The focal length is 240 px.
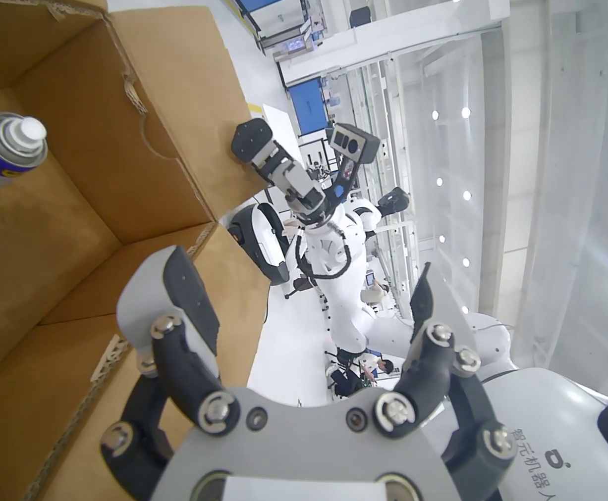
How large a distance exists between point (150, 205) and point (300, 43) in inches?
239.60

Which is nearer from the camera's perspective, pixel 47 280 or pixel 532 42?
pixel 47 280

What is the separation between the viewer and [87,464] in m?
0.11

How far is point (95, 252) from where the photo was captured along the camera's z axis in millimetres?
292

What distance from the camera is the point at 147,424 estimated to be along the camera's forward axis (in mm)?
67

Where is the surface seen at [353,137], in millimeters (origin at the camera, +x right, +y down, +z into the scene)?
(65, -149, 309)

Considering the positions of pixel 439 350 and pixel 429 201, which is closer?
pixel 439 350

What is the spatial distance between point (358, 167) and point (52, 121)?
0.36 m

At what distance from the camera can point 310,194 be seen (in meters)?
0.32

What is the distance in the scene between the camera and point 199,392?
0.06m

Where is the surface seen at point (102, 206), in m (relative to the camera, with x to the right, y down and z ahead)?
(-0.259, -0.057, 0.297)

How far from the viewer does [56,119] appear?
23.9 centimetres

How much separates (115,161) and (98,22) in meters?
0.13

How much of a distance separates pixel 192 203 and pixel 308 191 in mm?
147

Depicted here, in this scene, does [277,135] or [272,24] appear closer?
[277,135]

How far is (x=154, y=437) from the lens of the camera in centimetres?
6.6

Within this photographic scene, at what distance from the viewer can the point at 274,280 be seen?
209.7 cm
